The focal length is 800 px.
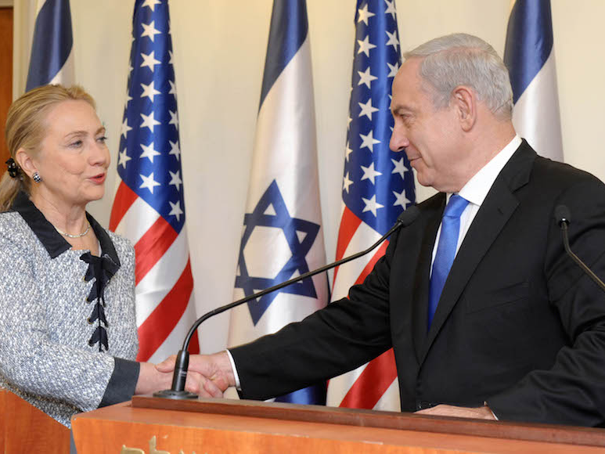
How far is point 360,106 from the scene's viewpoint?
11.0 feet

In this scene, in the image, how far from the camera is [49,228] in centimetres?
231

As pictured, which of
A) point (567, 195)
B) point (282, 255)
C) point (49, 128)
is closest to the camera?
point (567, 195)

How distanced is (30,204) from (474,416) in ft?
4.79

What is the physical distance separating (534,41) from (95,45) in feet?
7.20

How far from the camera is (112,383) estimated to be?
207cm

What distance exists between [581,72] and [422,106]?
161cm

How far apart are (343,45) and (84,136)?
5.54 feet

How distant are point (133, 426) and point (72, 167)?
49.5 inches

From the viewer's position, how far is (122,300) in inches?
96.6

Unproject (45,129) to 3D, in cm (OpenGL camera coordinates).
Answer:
(-78, 29, -241)

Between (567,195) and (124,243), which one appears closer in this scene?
(567,195)

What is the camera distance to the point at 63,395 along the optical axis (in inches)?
81.2

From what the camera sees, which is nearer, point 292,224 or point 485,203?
point 485,203

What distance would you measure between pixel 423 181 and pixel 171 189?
1602 millimetres

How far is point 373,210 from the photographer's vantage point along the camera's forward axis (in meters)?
3.30

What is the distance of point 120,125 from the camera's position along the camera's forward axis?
4044 mm

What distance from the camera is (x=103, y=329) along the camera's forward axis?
2312 millimetres

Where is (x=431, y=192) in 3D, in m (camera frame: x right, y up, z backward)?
(0.58, 0.15, -3.59)

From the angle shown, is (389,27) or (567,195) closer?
(567,195)

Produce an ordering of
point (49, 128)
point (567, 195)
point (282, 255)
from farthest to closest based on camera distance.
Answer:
point (282, 255) > point (49, 128) > point (567, 195)

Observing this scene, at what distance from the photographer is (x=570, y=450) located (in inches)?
46.6

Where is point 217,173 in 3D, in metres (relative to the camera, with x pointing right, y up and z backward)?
(-0.42, 0.27, -3.96)
